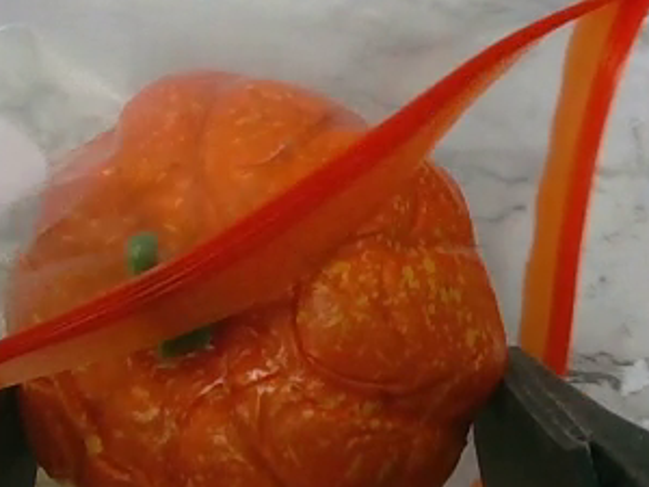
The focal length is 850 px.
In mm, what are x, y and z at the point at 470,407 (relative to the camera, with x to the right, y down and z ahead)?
(21, 24, 122)

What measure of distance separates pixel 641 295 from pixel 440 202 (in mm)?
95

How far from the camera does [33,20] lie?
25.7 centimetres

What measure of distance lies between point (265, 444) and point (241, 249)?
2.6cm

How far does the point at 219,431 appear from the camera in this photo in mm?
112

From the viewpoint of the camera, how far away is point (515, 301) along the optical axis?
0.682 ft

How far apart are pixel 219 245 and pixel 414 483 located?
4.3 centimetres

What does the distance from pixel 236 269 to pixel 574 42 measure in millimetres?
139

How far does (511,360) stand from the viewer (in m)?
0.13

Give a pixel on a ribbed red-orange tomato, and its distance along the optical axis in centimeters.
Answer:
[277, 386], 11.3 centimeters

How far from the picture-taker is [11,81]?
255mm

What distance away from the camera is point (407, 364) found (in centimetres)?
11.4

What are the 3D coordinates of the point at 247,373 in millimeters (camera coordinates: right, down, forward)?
(-10, 17, 114)

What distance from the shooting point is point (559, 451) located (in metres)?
0.10

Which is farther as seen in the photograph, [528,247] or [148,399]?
[528,247]

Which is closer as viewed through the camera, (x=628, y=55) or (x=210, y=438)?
(x=210, y=438)

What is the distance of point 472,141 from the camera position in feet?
0.71

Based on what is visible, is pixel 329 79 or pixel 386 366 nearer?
pixel 386 366
